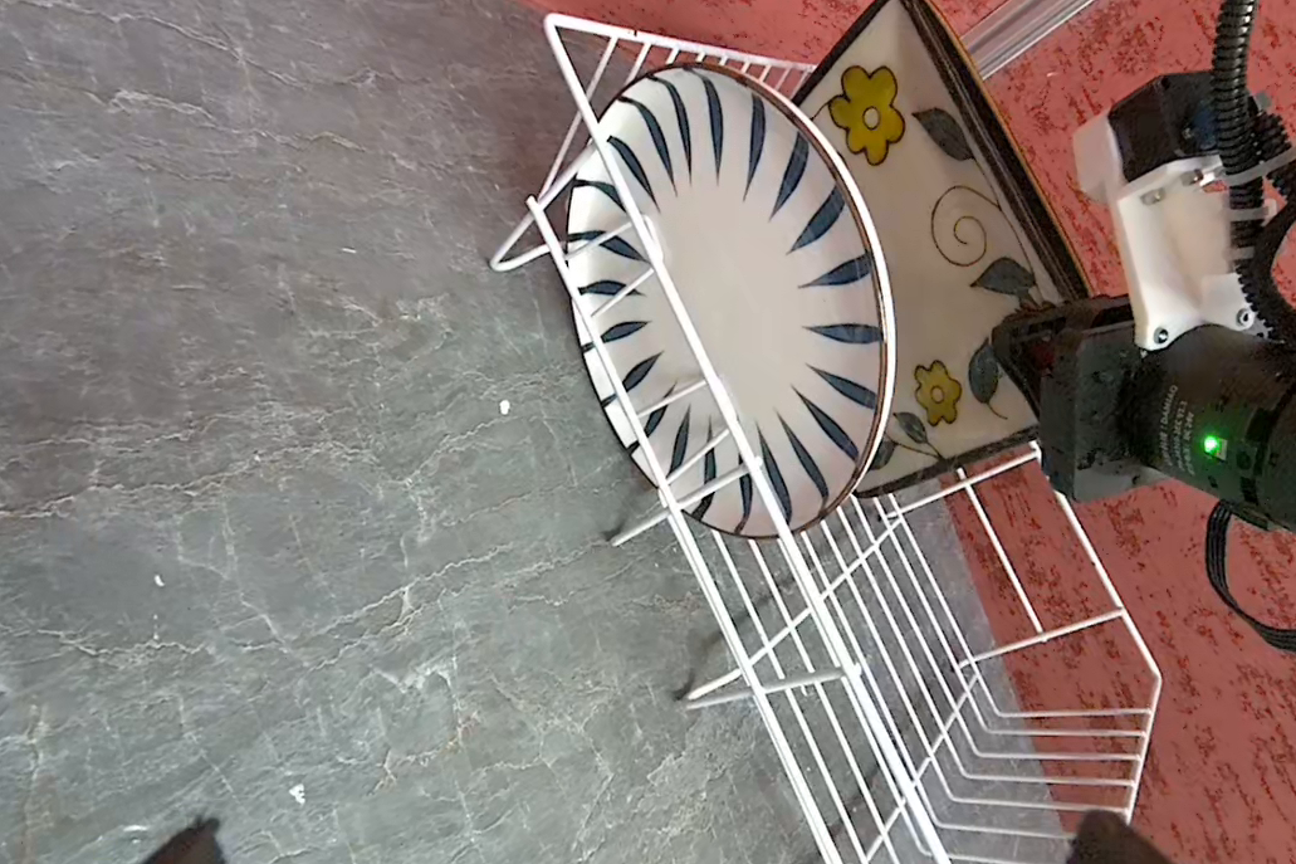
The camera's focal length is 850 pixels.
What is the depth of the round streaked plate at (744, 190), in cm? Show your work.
True size ≈ 19.5 cm
Opposite edges: (657, 71), (816, 519)
Size in the image = √((816 − 657)² + (519 − 71)²) = 475 px
Distance from the camera = focal length × true size ÷ size in the image = 850 × 19.5 ÷ 475 = 34.9 cm
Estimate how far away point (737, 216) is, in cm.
36.6
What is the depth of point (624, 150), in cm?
40.9
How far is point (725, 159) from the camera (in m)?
0.362
